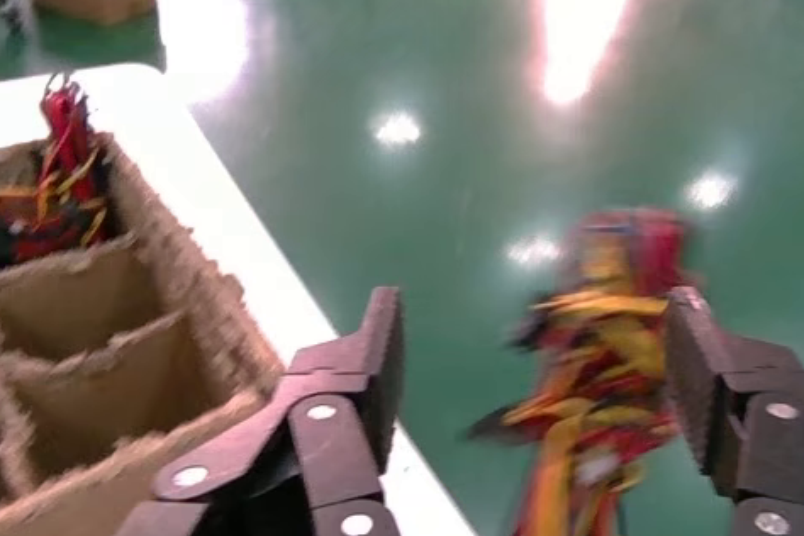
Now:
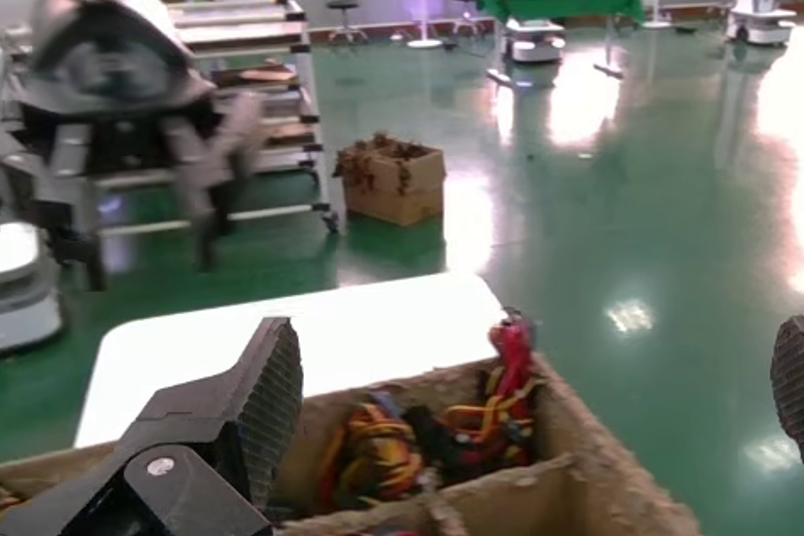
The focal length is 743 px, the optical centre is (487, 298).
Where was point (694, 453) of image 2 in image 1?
[435, 257]
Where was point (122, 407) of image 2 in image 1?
out of view
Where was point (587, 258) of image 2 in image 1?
[333, 64]
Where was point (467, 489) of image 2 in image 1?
[3, 279]
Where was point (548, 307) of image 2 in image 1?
[290, 118]
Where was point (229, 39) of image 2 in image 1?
out of view
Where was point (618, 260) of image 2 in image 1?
[365, 66]
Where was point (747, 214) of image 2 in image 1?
[498, 18]
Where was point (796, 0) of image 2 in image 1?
out of view
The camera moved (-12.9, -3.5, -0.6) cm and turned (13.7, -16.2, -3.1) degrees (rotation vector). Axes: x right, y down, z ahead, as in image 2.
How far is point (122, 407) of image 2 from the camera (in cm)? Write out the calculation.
In image 1: out of view, so can't triangulate
Depth ≈ 93.6 cm
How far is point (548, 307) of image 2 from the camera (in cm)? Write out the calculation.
In image 1: (290, 118)
Lens distortion: small
Corrected for the turn = (290, 118) rotated by (-13.7, 16.2, 3.1) degrees = (512, 299)
Shift in x = 512 - 548 = -36 px
Pixels from centre = 512 - 487 = 25 px
Depth = (focal length * move right - pixels from centre * move ahead) / shift = (743 * (-12.9) - 25 * (-0.6)) / (-36) = (-9584.7 - (-15)) / (-36) = -9569.7 / (-36) = 265.8 cm
